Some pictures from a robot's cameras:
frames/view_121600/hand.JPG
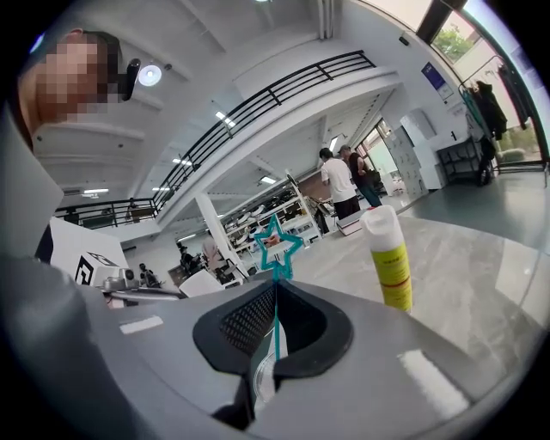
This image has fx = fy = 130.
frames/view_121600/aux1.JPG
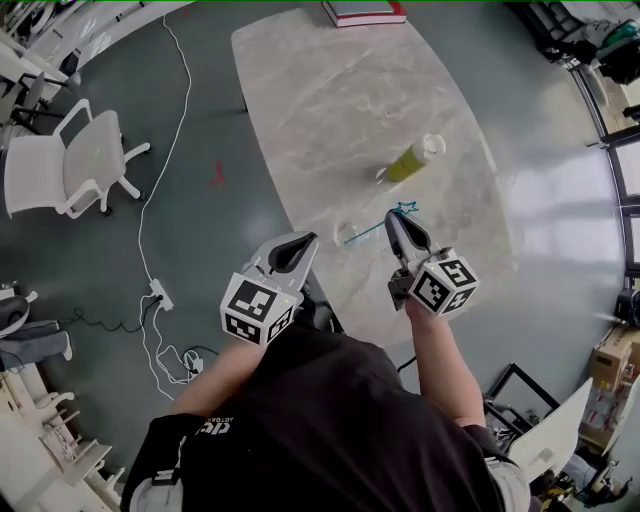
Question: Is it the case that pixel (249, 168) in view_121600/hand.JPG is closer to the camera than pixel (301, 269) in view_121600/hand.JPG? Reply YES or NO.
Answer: NO

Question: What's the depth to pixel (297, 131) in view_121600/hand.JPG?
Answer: 2.8 metres

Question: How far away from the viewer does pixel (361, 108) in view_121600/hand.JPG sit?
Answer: 2.6 metres

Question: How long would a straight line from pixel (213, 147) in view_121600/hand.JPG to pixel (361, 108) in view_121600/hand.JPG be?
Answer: 4.1 metres

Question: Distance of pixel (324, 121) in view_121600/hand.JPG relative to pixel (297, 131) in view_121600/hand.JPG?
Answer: 0.7 metres

